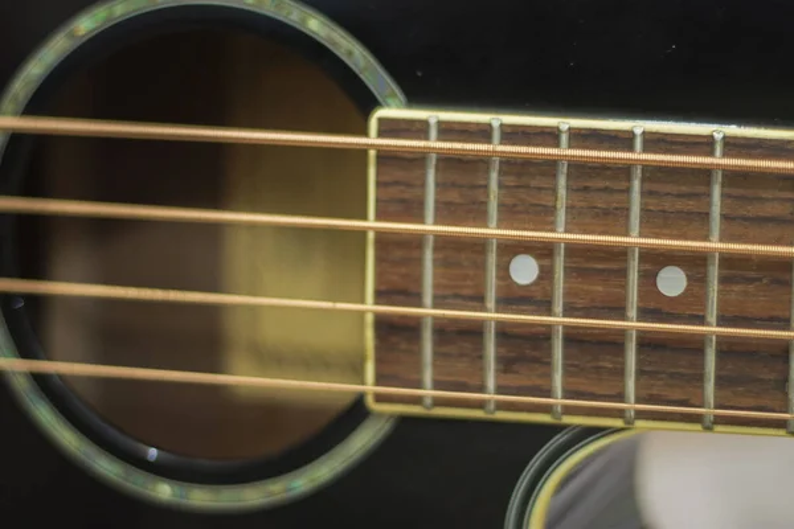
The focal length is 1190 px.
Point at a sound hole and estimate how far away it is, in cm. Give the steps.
Location: (203, 250)
Opposite edges: (191, 32), (219, 456)
Size in pixels = sqrt((219 - 191)^2 + (456 - 32)^2) = 425 px
True size ≈ 10.5 cm
Depth = focal length * true size / size in pixels = 1190 * 10.5 / 425 = 29.4 cm
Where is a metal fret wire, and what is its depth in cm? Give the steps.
Location: (557, 274)
Opposite edges: (557, 419), (563, 123)
Size in pixels = sqrt((563 - 557)^2 + (419 - 123)^2) = 296 px
True size ≈ 6.2 cm
Depth = focal length * true size / size in pixels = 1190 * 6.2 / 296 = 24.9 cm
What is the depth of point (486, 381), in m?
0.25
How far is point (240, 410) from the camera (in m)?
0.30
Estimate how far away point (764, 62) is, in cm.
24.3
